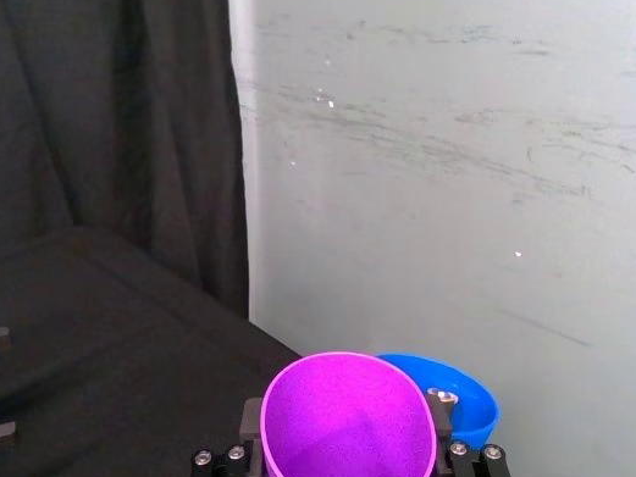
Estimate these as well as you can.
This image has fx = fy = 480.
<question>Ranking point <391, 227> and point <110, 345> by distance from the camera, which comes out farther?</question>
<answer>point <391, 227></answer>
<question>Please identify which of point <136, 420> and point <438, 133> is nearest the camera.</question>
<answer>point <136, 420></answer>
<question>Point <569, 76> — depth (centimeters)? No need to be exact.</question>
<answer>51</answer>
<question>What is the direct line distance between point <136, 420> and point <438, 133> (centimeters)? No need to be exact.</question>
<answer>49</answer>
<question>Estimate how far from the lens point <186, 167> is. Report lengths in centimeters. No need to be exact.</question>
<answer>85</answer>
